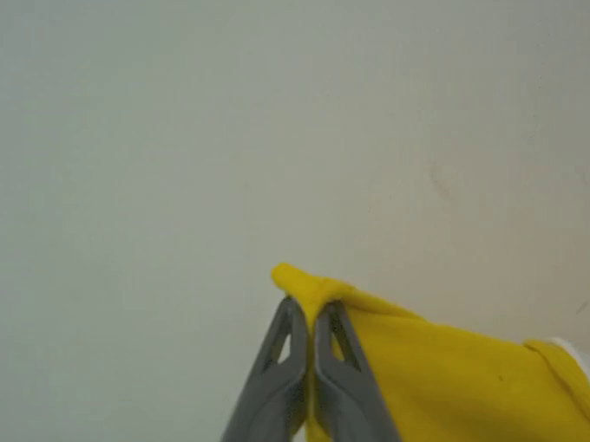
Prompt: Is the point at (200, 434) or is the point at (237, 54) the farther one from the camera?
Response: The point at (200, 434).

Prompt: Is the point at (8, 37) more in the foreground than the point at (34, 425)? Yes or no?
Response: Yes.

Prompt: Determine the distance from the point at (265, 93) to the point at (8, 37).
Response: 15.9 cm.

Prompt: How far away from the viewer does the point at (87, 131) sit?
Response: 29.0 cm.

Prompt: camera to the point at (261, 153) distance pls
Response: 28.7 cm.

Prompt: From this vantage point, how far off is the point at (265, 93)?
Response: 27.4 cm.

